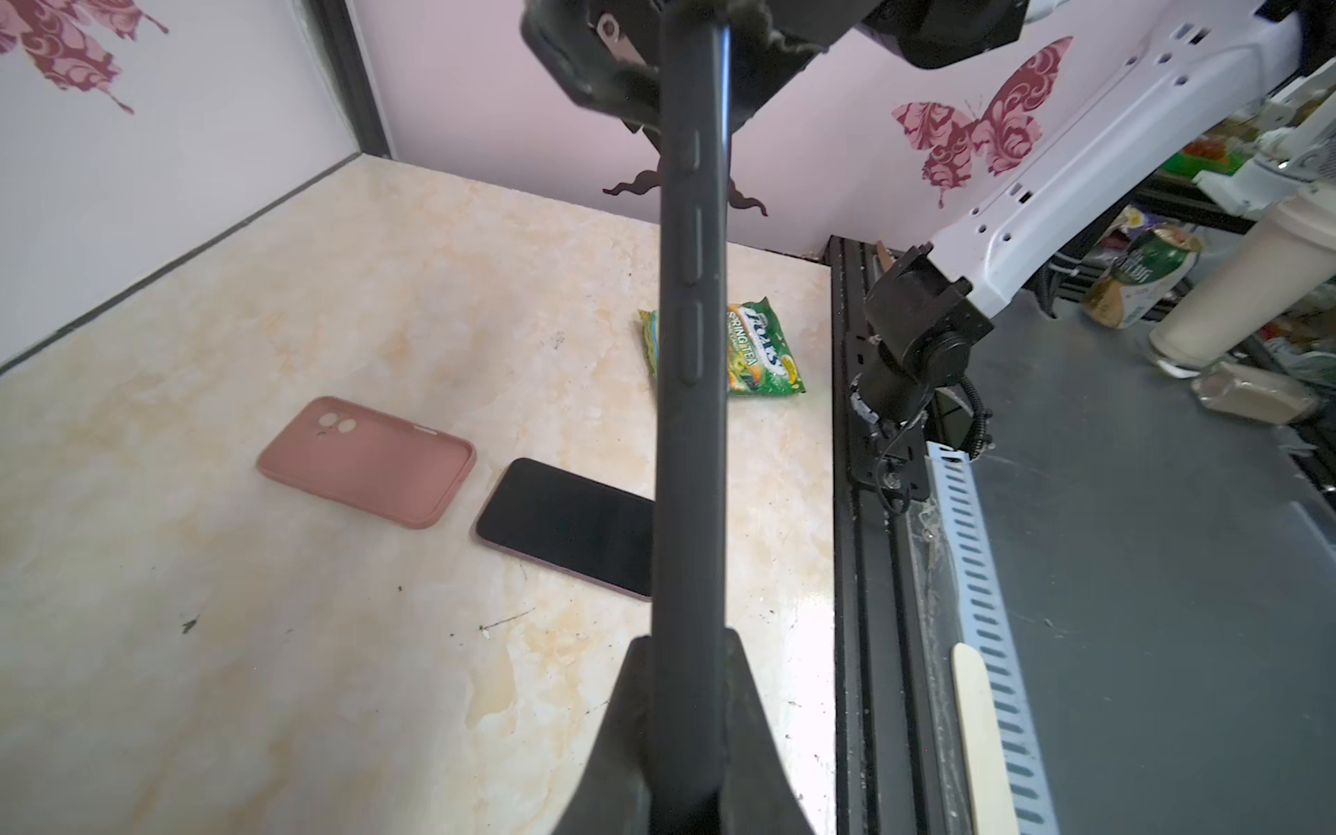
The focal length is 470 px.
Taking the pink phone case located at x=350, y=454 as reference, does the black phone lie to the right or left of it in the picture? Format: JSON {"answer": "right"}
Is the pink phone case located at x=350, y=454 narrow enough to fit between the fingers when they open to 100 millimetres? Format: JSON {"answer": true}
